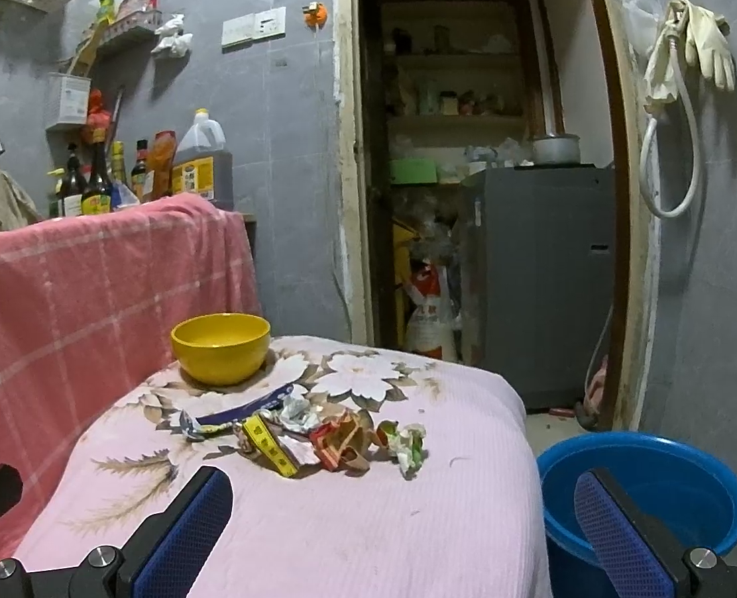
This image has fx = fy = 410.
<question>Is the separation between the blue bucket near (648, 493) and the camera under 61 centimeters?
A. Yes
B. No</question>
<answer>A.</answer>
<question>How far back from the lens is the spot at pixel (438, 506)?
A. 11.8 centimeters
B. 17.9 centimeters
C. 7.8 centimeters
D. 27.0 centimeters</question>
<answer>D.</answer>
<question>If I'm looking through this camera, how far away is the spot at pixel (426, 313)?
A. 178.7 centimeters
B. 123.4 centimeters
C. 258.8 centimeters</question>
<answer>A.</answer>
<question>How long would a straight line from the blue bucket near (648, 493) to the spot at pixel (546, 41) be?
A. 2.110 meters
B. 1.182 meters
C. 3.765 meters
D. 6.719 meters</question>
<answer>A.</answer>
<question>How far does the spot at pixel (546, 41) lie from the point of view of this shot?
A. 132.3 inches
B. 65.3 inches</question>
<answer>B.</answer>
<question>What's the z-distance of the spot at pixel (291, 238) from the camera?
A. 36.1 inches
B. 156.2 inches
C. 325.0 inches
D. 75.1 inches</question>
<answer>A.</answer>
